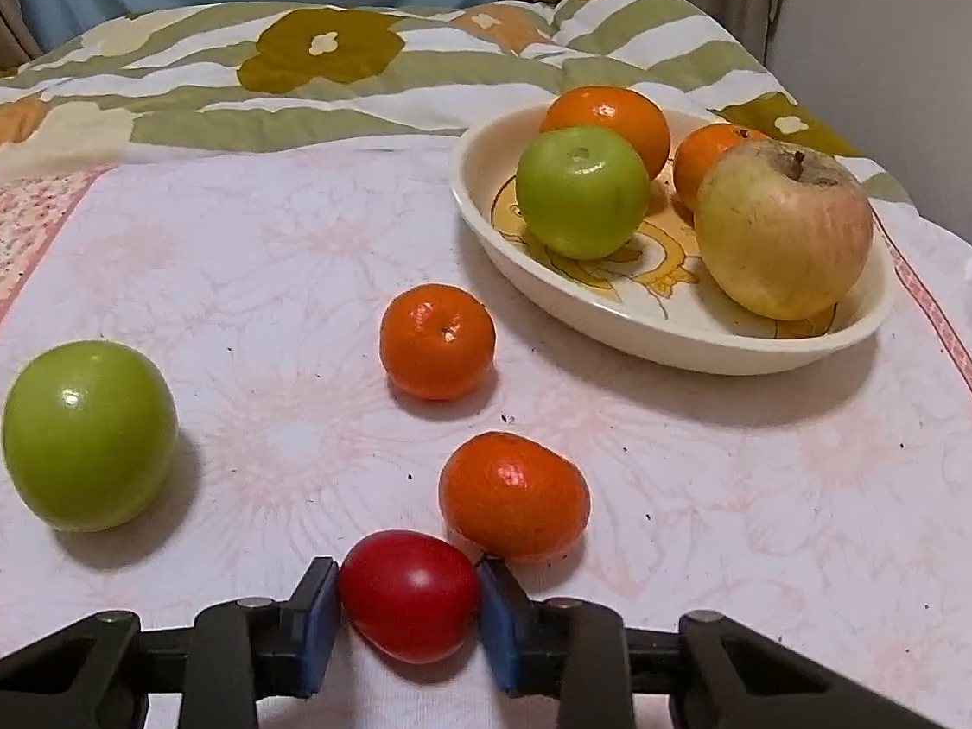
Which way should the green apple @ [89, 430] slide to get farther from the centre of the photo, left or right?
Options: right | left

left

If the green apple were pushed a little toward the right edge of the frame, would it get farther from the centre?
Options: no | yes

no

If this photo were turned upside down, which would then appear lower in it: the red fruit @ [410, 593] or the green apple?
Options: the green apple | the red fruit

the green apple

